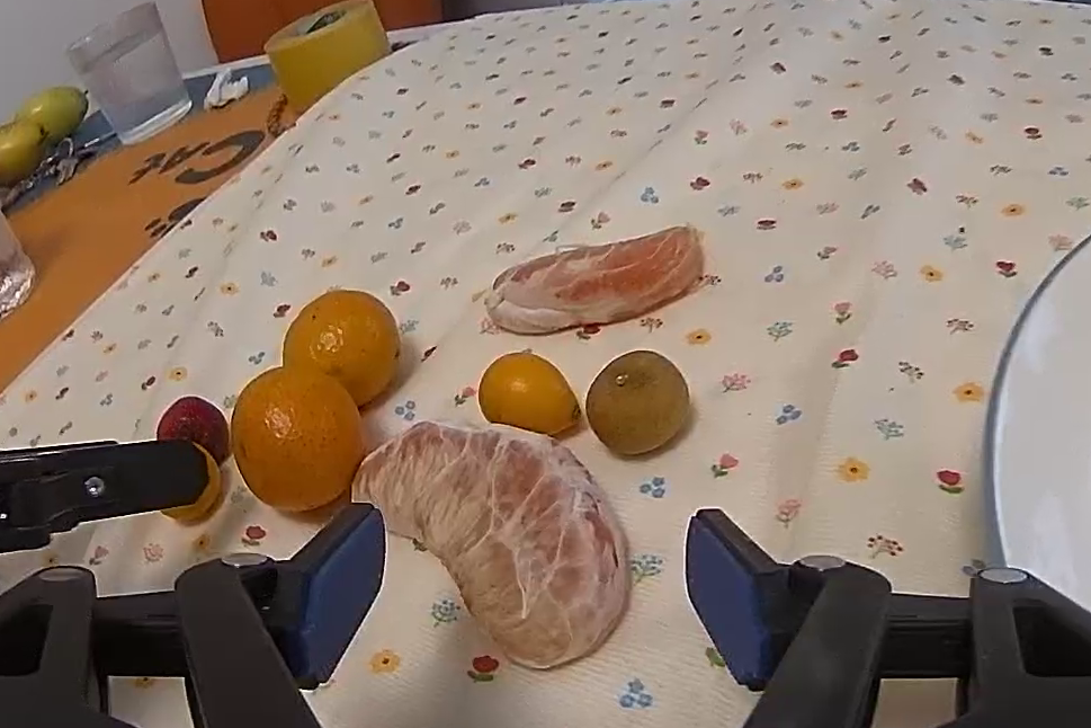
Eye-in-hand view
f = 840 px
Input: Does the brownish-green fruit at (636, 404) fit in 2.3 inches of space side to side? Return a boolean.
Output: True
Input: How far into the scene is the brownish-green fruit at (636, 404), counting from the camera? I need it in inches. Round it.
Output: 8
